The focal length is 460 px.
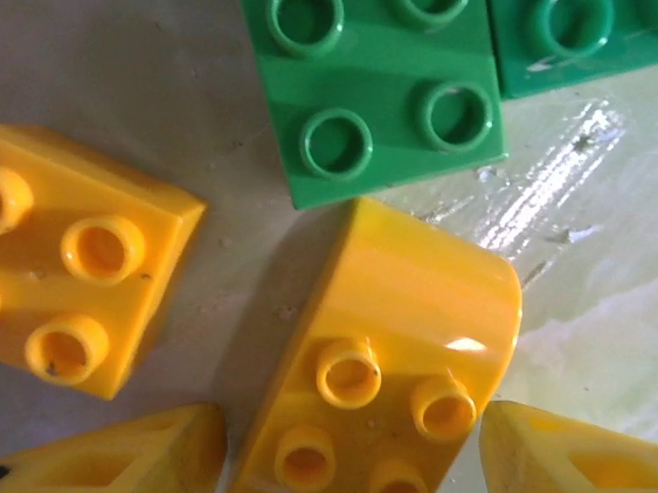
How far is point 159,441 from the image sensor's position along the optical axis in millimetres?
72

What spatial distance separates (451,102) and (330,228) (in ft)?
0.11

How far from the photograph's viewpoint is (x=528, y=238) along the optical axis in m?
0.09

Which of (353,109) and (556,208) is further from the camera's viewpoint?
(556,208)

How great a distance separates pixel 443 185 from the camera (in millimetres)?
83

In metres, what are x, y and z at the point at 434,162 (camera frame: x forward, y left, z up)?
(0.062, -0.014, 0.011)

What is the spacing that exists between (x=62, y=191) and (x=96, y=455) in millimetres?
40

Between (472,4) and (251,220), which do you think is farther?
(251,220)

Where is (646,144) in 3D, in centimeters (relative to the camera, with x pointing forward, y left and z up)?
(8.2, -5.9, 1.9)

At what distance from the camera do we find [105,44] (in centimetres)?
7.7

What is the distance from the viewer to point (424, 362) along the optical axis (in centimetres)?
7.1

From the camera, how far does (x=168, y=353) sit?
0.294 ft

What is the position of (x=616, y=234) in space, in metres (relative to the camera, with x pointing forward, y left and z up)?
(0.086, -0.056, 0.002)

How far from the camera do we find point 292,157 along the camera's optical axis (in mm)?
63

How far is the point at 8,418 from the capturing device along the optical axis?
9.2cm

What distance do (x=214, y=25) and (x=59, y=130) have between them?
1.27 inches

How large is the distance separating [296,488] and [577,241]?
68 millimetres

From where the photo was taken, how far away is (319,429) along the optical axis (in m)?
0.07
